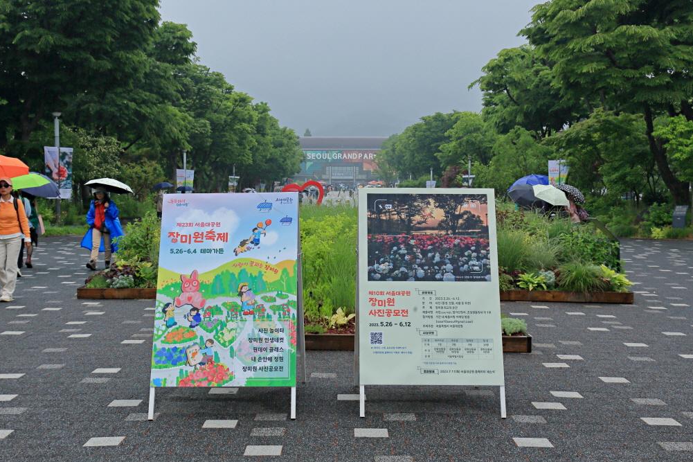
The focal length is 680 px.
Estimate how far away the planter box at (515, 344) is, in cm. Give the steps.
Endpoints: (502, 344), (532, 344)
Actual size ≈ 29.1 cm
Apparent size = 532 - 502 = 30 px
Distance from the camera = focal length × actual size / apparent size = 680 × 29.1 / 30 = 659.6 cm
